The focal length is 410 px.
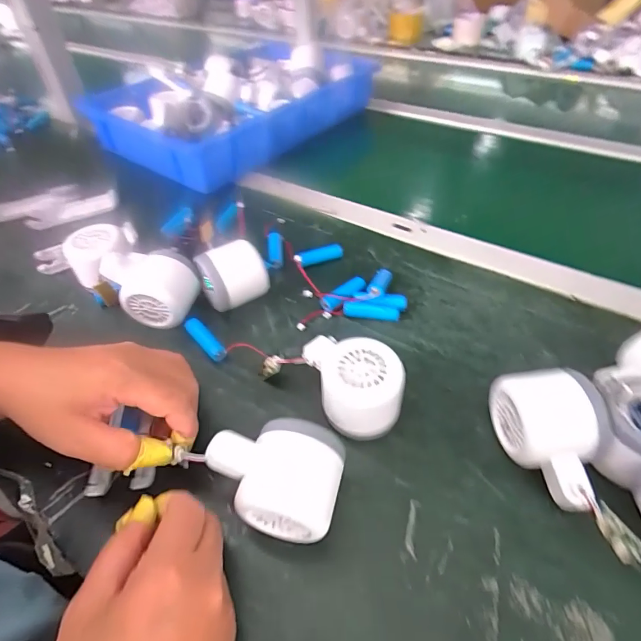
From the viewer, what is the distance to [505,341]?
0.37 m

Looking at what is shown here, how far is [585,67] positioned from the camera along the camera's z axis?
81.4 cm

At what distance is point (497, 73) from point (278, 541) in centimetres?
103.7

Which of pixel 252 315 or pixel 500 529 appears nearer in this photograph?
pixel 500 529

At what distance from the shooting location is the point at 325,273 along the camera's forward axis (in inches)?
17.71

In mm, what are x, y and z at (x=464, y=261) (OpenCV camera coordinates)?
(157, -65, 443)

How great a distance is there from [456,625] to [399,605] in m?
0.03

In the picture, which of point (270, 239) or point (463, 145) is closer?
point (270, 239)

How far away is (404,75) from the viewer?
101.3 centimetres

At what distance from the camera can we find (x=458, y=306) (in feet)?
1.32

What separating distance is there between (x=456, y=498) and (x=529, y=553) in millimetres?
49

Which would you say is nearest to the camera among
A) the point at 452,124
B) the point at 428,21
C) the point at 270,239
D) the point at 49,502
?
the point at 49,502

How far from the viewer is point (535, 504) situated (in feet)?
0.91

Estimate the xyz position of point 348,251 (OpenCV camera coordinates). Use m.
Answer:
(0.032, -0.080, 0.467)

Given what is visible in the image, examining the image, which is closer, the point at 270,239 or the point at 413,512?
the point at 413,512

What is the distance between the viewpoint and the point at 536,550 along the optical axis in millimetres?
260

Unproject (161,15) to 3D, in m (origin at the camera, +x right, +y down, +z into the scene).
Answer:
(-0.521, -1.000, 1.296)

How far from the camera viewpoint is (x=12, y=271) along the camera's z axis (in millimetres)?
468

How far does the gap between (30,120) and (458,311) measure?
0.83 metres

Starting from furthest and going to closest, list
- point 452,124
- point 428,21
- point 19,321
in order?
point 428,21 > point 452,124 > point 19,321

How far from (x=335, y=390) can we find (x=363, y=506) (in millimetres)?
79

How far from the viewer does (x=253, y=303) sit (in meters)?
0.42

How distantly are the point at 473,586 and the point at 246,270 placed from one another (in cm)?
29.5
